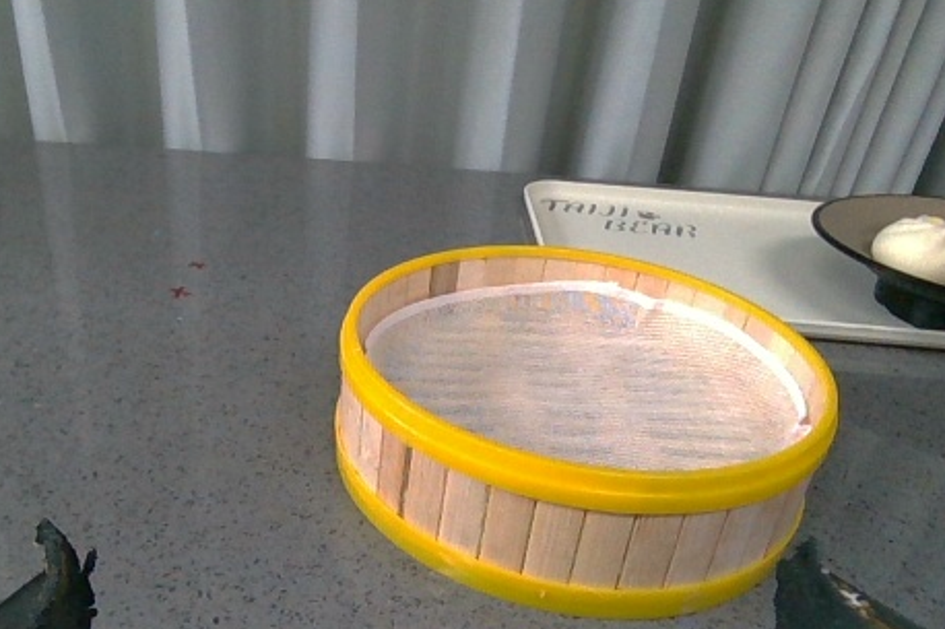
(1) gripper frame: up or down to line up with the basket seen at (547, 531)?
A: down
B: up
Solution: A: down
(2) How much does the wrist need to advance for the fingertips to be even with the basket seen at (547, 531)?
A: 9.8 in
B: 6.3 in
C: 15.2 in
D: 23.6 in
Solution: B: 6.3 in
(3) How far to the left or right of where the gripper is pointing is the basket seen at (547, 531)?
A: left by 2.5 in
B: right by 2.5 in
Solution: B: right by 2.5 in
